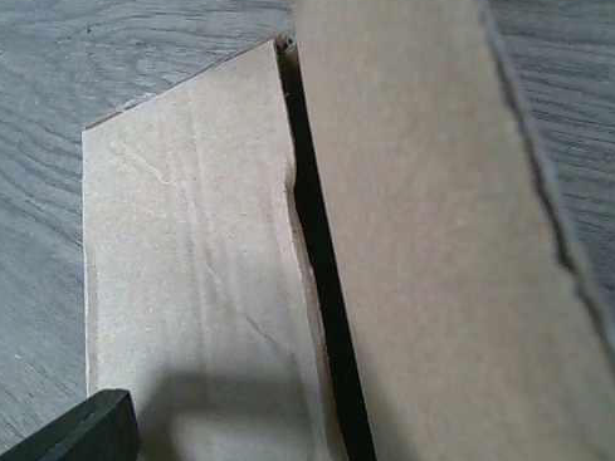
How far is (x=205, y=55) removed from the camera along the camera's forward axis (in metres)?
0.262

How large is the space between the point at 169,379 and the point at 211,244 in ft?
0.093

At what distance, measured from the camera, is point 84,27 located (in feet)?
1.025

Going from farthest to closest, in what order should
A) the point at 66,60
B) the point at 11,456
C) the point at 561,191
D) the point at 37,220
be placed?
the point at 66,60 → the point at 37,220 → the point at 561,191 → the point at 11,456

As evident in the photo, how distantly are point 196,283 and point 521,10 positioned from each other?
0.177 metres

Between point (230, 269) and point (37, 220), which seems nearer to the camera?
point (230, 269)

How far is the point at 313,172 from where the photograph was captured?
0.335 ft

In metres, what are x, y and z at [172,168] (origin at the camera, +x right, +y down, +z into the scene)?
(-0.031, -0.014, 0.111)

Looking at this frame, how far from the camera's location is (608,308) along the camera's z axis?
0.520ft

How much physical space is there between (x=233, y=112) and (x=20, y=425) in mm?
225

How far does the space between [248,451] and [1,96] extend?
34.0cm

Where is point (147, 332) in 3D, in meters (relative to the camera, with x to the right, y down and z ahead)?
(-0.033, 0.021, 0.101)

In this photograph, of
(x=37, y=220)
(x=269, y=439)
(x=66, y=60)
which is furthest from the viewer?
(x=66, y=60)

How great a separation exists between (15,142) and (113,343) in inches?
10.40

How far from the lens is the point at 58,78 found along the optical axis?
0.309 meters

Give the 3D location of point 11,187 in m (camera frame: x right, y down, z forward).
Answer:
(-0.183, -0.026, 0.297)

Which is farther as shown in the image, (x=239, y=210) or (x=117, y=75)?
(x=117, y=75)

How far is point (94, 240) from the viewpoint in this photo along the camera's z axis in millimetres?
114

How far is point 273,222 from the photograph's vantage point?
0.097 m

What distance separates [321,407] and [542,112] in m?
0.151

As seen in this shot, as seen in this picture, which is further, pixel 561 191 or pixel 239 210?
pixel 561 191

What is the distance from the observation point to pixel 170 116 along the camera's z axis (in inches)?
4.55

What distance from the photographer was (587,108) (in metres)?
0.179
